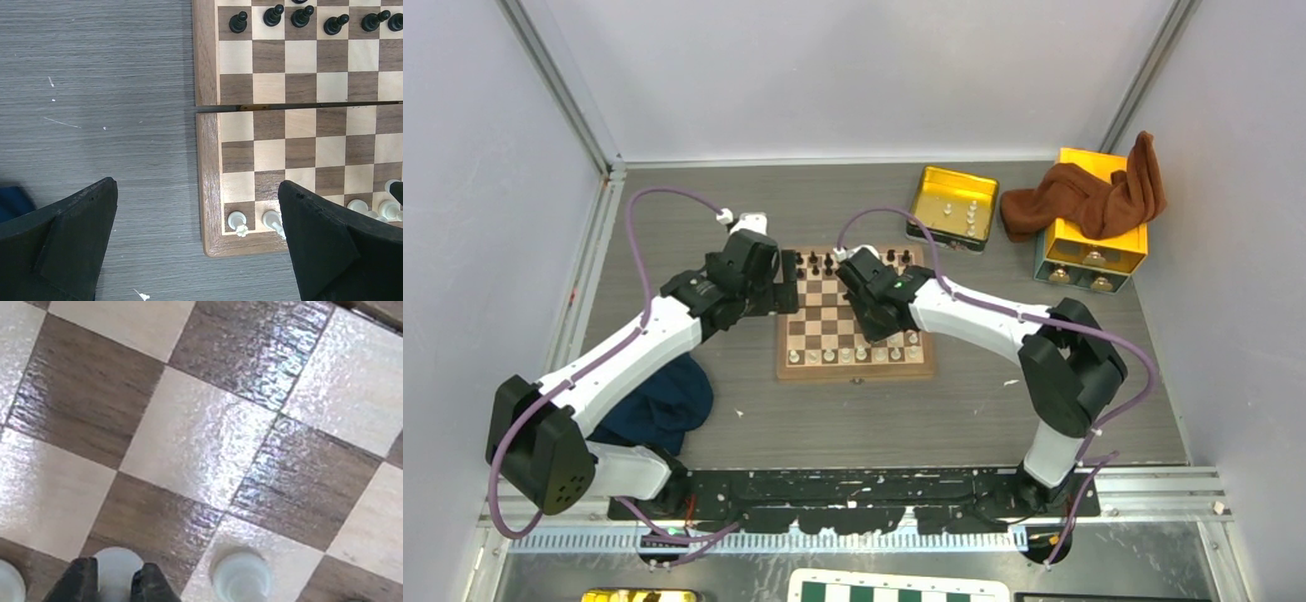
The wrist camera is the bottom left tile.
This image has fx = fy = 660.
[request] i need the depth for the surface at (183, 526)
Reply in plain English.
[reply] The estimated depth of the surface at (183, 526) from the camera is 0.173 metres.
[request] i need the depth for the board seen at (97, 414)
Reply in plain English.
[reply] The estimated depth of the board seen at (97, 414) from the camera is 0.160 metres.
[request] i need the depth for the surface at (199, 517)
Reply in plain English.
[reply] The estimated depth of the surface at (199, 517) from the camera is 0.172 metres.
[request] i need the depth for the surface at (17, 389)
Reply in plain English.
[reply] The estimated depth of the surface at (17, 389) from the camera is 0.155 metres.
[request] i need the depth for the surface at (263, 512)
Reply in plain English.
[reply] The estimated depth of the surface at (263, 512) from the camera is 0.174 metres.
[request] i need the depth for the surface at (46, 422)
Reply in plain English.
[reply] The estimated depth of the surface at (46, 422) from the camera is 0.159 metres.
